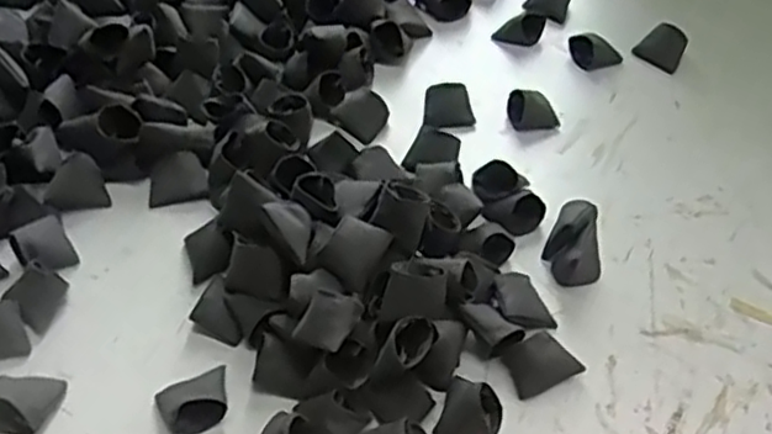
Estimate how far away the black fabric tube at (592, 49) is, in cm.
69.7
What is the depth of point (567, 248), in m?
0.532
